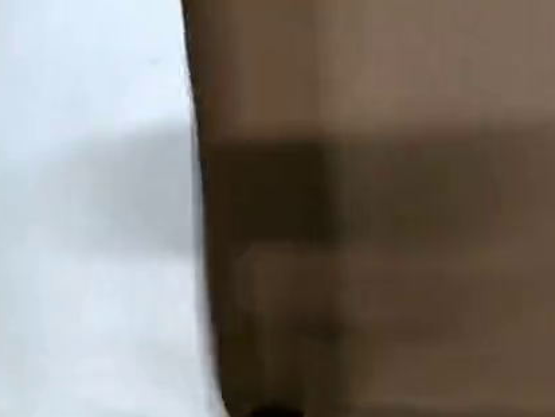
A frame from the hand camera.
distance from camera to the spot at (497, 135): 12.2 centimeters
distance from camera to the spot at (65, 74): 17.4 centimeters
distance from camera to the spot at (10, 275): 20.5 centimeters
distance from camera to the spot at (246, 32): 14.5 centimeters
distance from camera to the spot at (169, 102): 15.8 centimeters
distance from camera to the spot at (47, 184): 18.6 centimeters
